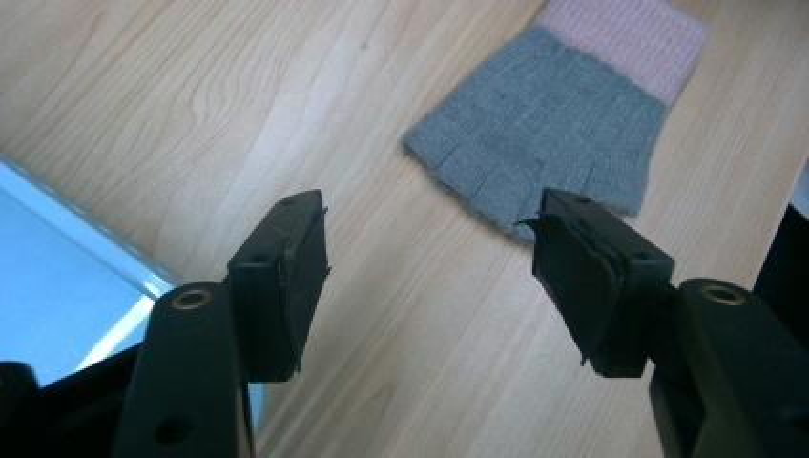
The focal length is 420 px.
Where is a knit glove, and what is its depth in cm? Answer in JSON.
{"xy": [548, 119], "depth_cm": 21.7}
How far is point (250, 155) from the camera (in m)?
0.20
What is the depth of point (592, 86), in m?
0.23
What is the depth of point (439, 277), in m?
0.19
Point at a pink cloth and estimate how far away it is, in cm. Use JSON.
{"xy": [638, 33], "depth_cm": 23.9}
